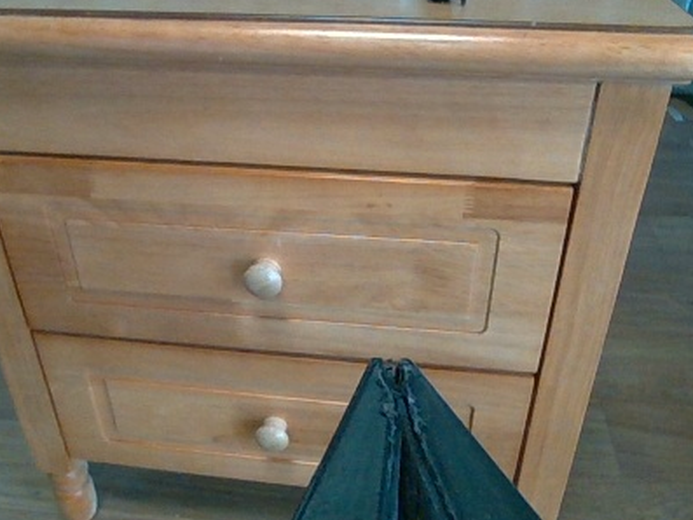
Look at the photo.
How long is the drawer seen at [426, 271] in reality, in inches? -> 15
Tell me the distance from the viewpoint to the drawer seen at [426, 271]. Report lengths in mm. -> 444
